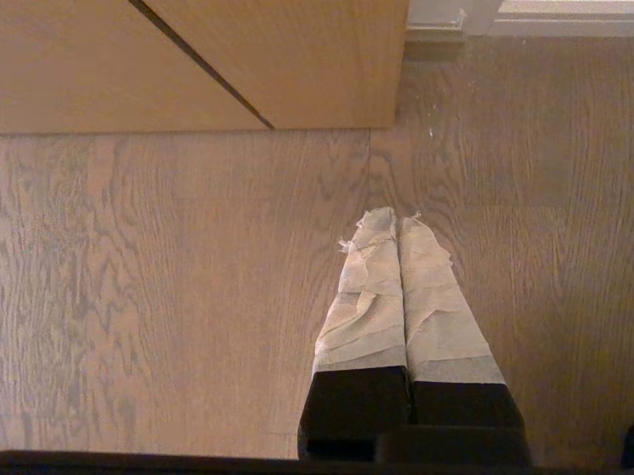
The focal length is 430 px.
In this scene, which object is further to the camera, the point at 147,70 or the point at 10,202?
the point at 10,202

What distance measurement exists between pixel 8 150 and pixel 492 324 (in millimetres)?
736

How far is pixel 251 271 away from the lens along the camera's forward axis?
61.4 centimetres

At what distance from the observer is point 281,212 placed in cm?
60.6

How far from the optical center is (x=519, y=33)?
0.552m

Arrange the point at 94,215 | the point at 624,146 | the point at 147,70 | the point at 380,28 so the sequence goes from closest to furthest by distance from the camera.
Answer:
the point at 380,28
the point at 147,70
the point at 624,146
the point at 94,215

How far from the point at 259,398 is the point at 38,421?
0.342 metres

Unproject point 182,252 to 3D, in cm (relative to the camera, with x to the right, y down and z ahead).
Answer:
(-19.0, 2.1, 62.7)

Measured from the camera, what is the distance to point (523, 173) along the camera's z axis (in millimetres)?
560

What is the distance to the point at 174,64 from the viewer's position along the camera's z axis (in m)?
0.347

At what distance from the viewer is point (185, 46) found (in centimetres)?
31.9

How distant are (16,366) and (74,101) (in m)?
0.444

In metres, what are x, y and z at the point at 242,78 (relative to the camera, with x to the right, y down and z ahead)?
(-0.065, -0.138, 0.381)

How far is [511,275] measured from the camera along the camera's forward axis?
565 millimetres

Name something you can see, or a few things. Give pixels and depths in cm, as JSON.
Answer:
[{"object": "white skirting board", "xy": [588, 20], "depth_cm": 51.4}]

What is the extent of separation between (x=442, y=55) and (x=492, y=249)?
271mm

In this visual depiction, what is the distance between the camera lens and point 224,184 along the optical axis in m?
0.616

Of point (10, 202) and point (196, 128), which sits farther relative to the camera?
point (10, 202)
